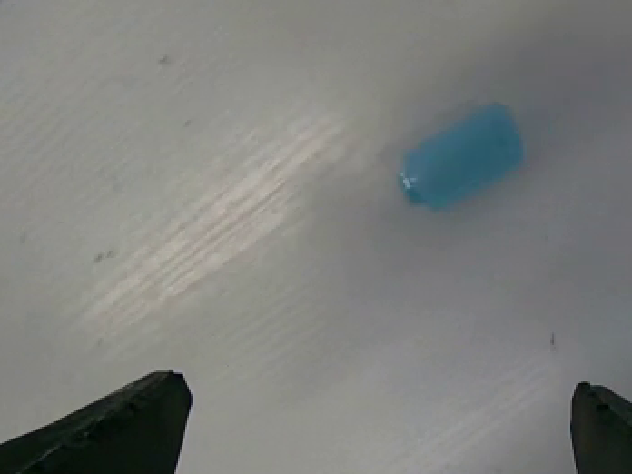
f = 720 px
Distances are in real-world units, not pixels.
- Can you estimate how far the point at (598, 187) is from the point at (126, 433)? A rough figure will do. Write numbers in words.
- eight inches
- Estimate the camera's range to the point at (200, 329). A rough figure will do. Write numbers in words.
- eleven inches
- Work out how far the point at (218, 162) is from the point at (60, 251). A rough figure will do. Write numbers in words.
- three inches
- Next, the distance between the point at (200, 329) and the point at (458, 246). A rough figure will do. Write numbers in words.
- four inches
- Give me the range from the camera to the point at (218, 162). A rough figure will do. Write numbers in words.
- eleven inches
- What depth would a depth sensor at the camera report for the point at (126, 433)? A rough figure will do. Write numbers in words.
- five inches
